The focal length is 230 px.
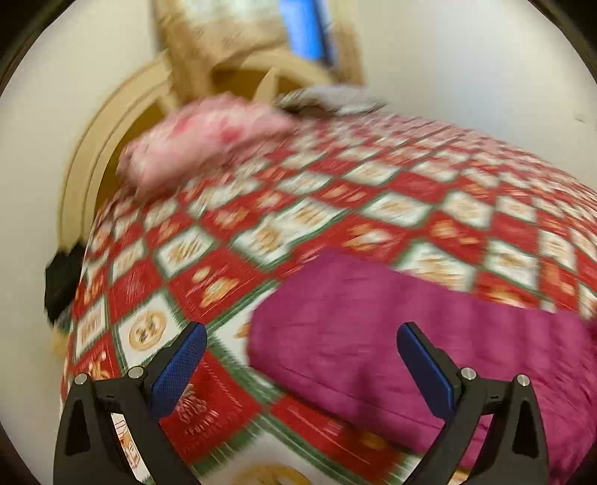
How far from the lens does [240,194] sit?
40.9cm

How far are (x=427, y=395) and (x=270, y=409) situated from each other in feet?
0.357

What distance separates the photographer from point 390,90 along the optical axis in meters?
1.480

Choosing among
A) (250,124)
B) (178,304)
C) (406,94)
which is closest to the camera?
(178,304)

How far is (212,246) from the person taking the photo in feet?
0.963

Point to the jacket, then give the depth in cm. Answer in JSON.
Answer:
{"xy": [368, 332], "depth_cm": 16.1}

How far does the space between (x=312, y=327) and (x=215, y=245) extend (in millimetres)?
190

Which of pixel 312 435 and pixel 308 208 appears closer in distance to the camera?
pixel 312 435

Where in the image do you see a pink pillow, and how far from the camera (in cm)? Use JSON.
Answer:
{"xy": [201, 138], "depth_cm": 49.0}

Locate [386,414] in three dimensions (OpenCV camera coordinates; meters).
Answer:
(0.055, 0.101, 0.114)

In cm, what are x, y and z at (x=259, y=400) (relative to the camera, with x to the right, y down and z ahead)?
(-2.9, 10.2, 13.9)

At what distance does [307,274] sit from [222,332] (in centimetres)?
9.2

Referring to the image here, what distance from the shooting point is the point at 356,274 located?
0.204 meters

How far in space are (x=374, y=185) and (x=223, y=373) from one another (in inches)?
13.96

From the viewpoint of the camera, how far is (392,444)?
0.103 m

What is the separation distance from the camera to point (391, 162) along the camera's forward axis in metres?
0.445

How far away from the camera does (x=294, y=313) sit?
0.174m

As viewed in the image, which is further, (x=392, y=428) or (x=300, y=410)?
(x=300, y=410)

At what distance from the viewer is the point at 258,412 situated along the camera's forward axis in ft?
0.434
